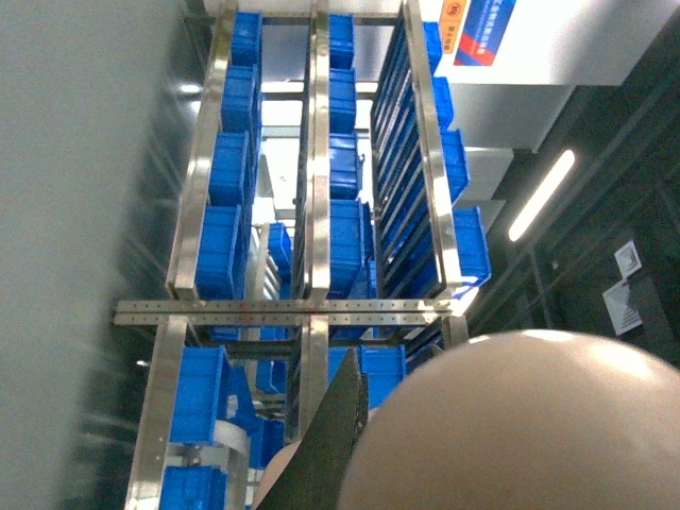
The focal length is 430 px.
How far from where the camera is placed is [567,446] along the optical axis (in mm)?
61

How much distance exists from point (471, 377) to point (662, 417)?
2.8 centimetres

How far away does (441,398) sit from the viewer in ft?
0.24

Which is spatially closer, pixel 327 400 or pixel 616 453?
pixel 616 453

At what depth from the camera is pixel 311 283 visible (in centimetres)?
173.2

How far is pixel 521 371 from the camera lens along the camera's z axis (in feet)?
0.23

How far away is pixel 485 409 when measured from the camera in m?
0.07

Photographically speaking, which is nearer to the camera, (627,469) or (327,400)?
(627,469)

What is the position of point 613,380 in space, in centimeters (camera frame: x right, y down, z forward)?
(4.3, 1.9, 6.7)

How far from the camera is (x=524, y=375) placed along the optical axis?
71 millimetres

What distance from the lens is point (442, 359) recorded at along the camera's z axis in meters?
0.08

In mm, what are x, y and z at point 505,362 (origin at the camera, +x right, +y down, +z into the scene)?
(28, 17, 74)

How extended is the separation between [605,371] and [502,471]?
0.97 inches

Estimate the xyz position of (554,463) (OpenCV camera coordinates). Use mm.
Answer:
(30, 29, 60)

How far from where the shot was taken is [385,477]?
0.07 m

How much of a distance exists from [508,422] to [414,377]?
0.068 ft

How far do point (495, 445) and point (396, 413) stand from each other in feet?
0.06

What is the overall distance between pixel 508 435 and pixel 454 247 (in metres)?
1.83

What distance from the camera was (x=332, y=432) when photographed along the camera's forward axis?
8.9cm

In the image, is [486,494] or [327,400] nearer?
[486,494]

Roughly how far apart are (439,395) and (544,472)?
0.064 feet
